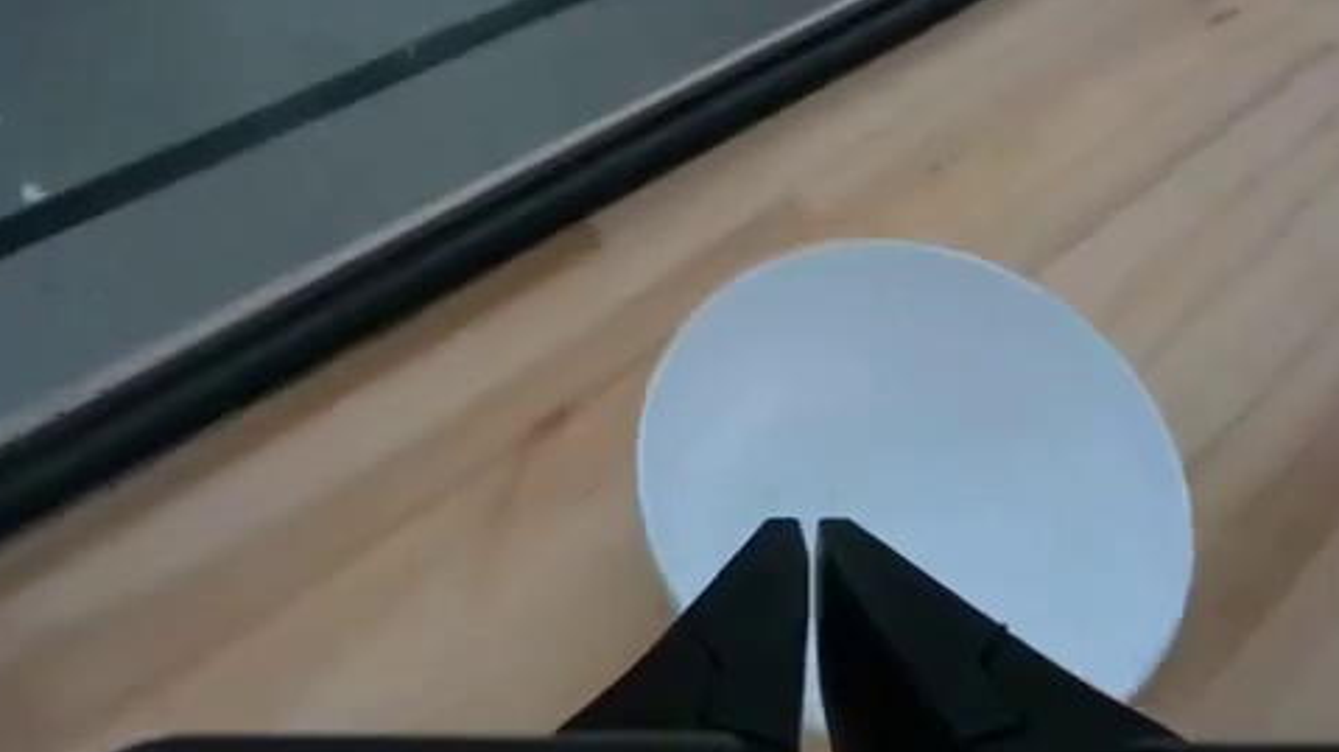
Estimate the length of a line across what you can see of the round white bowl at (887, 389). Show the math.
Physical span ≈ 15.7 cm
Opposite edges: (646, 392), (1188, 506)
Span in pixels = sqrt((1188 - 646)^2 + (506 - 392)^2) = 554 px
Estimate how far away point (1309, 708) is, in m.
0.287
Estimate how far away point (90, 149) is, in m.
1.419
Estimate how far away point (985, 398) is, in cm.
29.9
